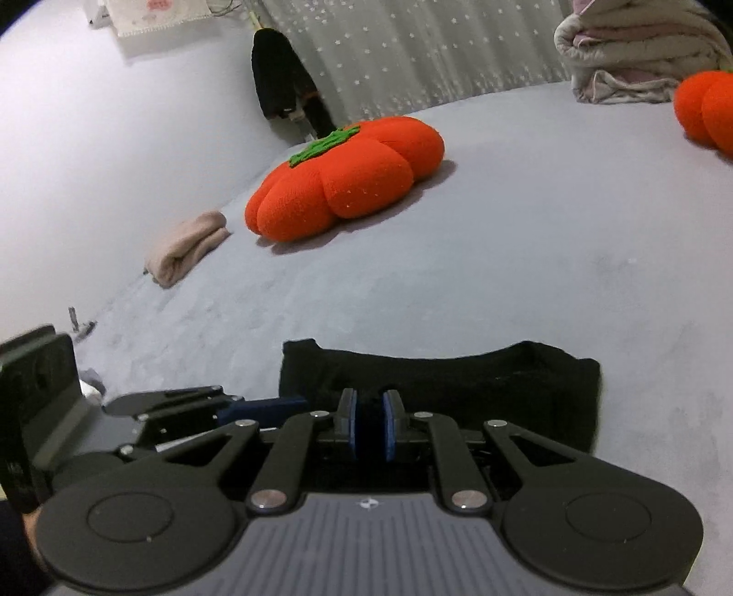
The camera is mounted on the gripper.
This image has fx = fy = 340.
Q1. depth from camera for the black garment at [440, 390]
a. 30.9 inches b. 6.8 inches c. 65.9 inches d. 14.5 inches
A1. b

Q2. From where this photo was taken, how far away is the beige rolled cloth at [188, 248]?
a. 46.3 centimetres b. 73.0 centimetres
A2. b

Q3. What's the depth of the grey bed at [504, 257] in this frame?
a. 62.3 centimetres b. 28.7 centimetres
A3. b

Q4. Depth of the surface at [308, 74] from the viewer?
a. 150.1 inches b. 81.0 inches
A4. b

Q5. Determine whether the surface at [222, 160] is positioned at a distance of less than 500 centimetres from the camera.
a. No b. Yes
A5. b

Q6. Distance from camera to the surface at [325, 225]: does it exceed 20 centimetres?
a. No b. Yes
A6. b

